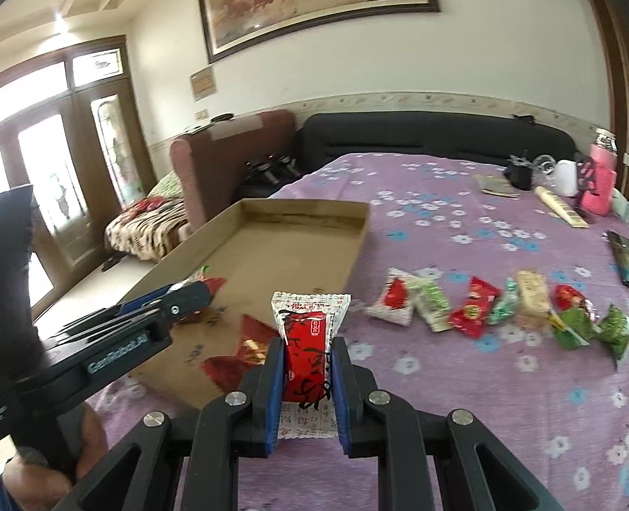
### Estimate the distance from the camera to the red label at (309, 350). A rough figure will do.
0.1 m

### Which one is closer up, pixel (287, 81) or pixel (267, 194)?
pixel (267, 194)

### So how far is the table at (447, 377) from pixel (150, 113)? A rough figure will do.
3.6 m

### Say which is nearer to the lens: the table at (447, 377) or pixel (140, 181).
the table at (447, 377)

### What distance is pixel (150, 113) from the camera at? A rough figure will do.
2.5 m

